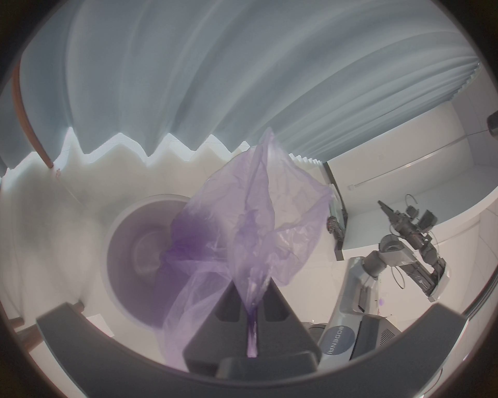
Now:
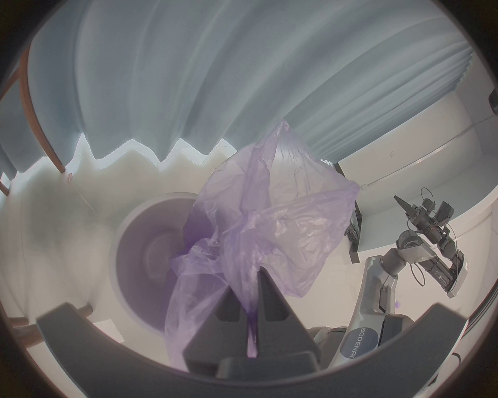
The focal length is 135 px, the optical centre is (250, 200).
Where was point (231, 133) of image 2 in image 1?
[220, 130]
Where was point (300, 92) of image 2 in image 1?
[292, 93]
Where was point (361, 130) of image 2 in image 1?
[351, 132]
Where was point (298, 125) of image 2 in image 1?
[288, 125]
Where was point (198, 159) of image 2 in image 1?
[186, 155]
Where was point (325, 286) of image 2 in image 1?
[310, 282]
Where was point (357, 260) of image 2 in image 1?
[342, 258]
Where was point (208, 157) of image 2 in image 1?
[196, 153]
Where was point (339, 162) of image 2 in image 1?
[328, 161]
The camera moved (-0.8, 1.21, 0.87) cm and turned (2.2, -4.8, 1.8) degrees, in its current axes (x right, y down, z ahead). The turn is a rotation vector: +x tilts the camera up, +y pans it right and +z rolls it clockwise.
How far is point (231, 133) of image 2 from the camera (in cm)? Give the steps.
Same point in image 1: (220, 130)
Lens distortion: too large to triangulate
Depth by eye ≈ 57.9 cm
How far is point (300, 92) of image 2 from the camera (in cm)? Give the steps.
Same point in image 1: (292, 93)
Lens distortion: too large to triangulate
Depth by eye ≈ 37.3 cm
